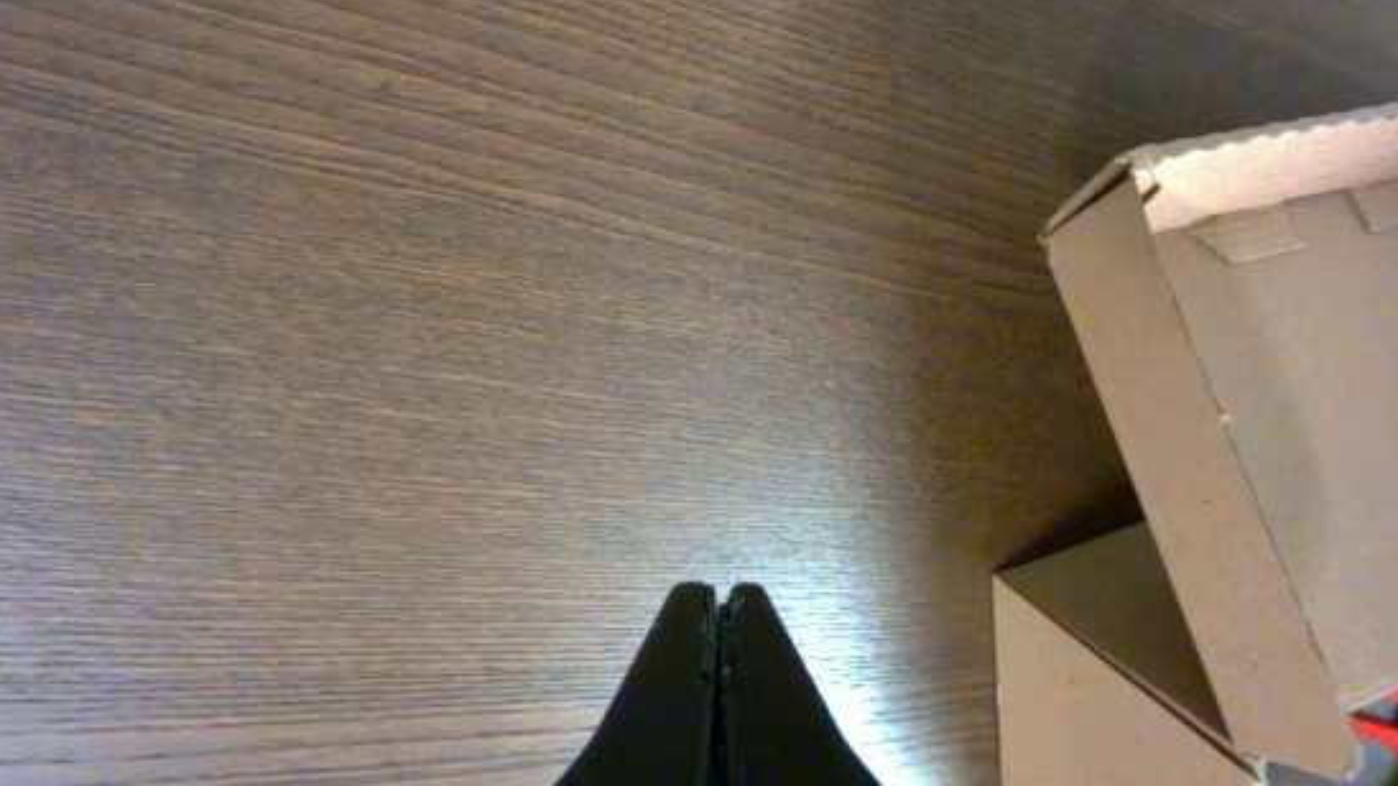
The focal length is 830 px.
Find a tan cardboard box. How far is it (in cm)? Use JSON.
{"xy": [1297, 261], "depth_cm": 23.4}
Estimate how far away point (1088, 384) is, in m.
0.285
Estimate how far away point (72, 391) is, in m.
0.185
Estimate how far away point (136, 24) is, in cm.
17.6
